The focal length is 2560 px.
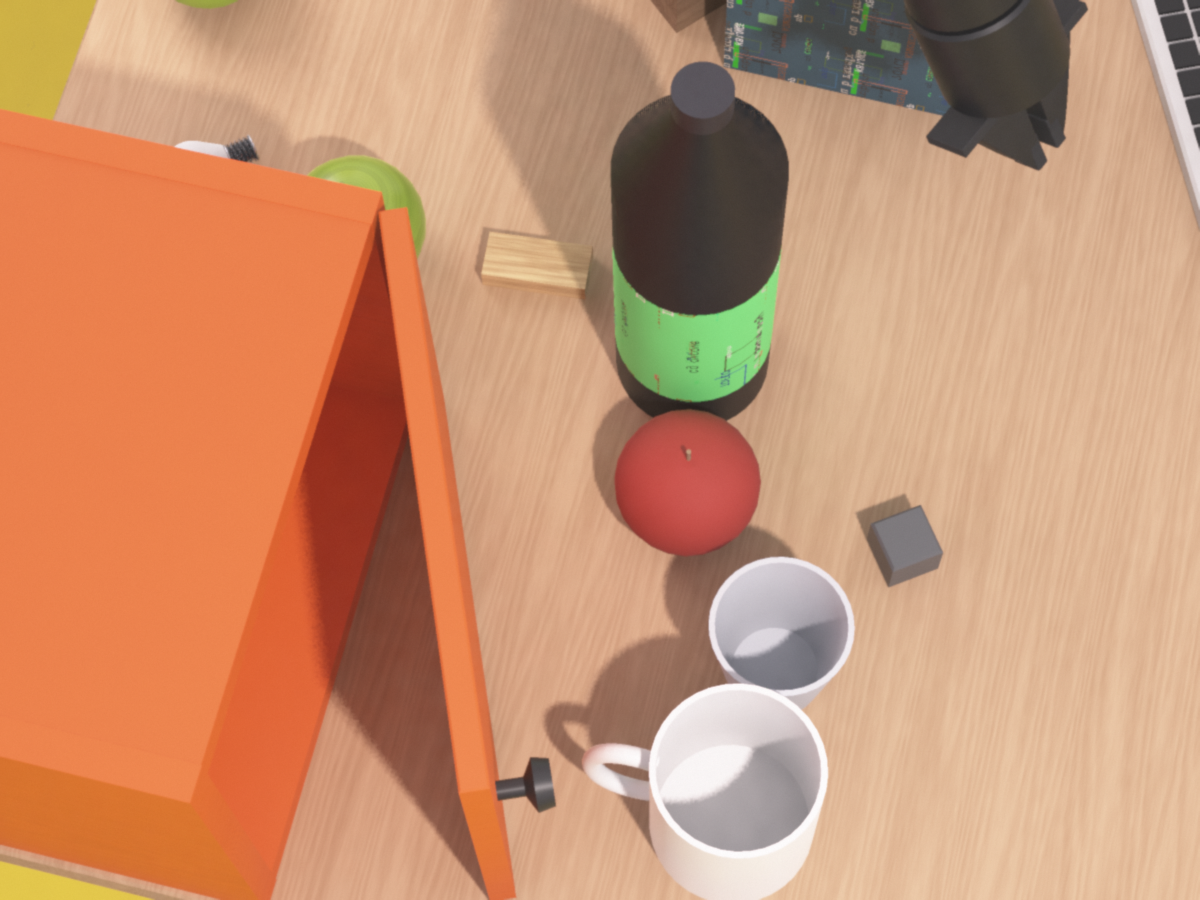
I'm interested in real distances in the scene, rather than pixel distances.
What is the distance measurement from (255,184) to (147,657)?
9.52 inches

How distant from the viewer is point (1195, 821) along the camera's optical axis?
1.37 m

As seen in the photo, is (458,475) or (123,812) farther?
(458,475)

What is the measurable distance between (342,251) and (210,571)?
0.560 ft

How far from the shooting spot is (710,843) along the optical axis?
1.36 meters

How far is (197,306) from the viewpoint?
4.000 feet

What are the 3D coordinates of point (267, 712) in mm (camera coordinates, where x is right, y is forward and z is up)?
(-180, 1380, -142)

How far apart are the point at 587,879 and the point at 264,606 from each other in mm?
231

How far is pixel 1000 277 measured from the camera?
1486mm

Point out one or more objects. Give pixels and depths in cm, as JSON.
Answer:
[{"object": "cup", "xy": [781, 628], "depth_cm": 140.6}, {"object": "block", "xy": [537, 265], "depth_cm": 147.8}]

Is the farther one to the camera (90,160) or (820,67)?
(820,67)

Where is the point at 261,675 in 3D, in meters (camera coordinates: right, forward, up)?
(-0.184, 1.388, -0.122)

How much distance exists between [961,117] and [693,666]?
14.83 inches

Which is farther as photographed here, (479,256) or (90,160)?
(479,256)

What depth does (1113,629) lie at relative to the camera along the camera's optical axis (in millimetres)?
1407

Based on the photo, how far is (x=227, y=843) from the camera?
1.23 m

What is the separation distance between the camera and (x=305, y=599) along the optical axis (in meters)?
1.40

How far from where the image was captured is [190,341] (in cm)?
121.3
